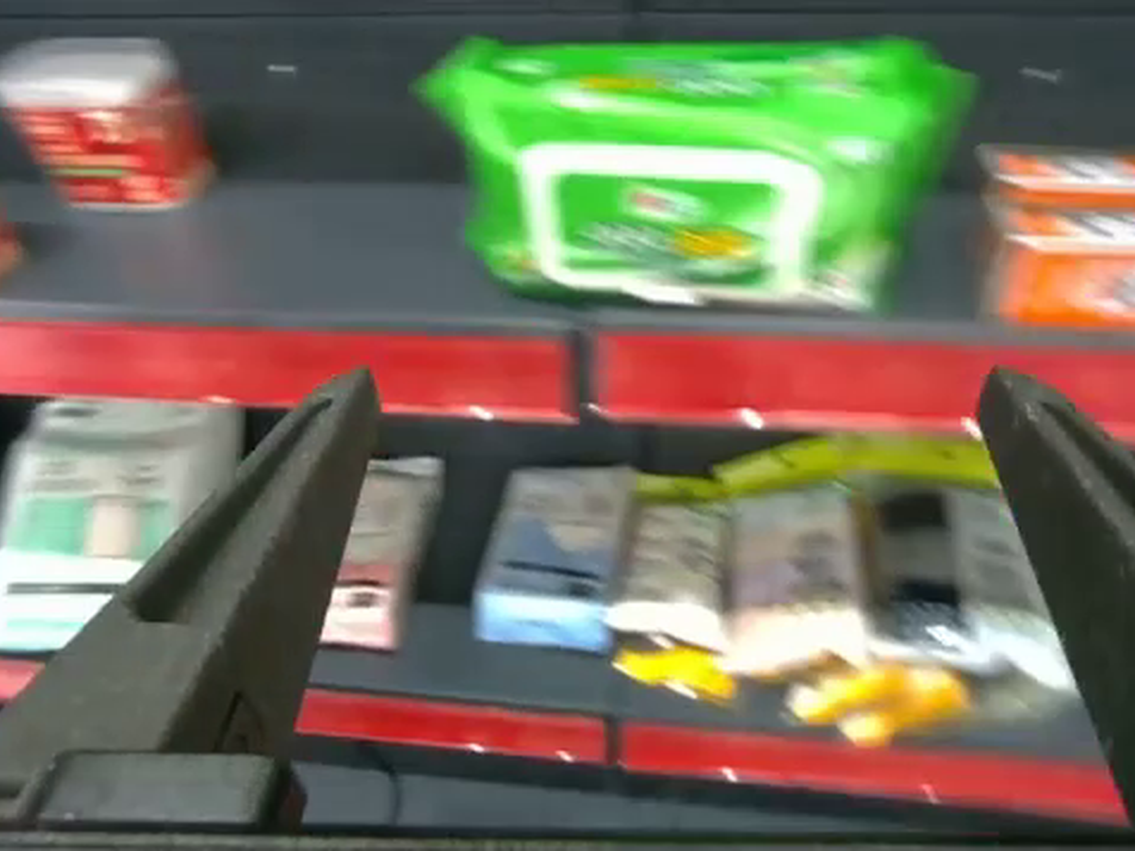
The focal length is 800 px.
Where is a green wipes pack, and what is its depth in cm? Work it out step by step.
Position in the image: (699, 170)
Edges: (473, 172), (931, 172)
Apparent size = 931 - 473 = 458 px
Actual size: about 18.8 cm
Distance = focal length * actual size / apparent size = 800 * 18.8 / 458 = 32.8 cm
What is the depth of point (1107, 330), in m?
0.345
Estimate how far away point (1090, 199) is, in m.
0.348
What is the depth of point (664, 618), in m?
0.688
